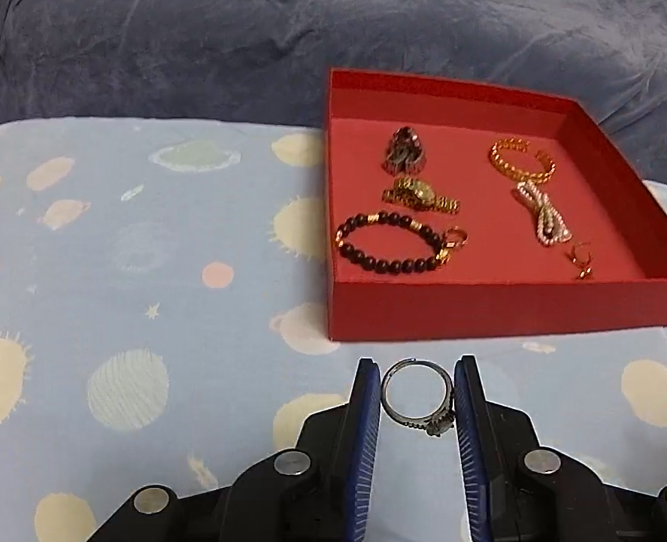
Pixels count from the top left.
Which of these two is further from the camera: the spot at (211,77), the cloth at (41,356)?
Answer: The spot at (211,77).
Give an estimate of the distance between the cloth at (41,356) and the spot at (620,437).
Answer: Approximately 0.323 m.
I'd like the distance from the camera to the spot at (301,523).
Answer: Approximately 0.072 m.
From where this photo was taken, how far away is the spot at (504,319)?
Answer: Approximately 0.236 m.
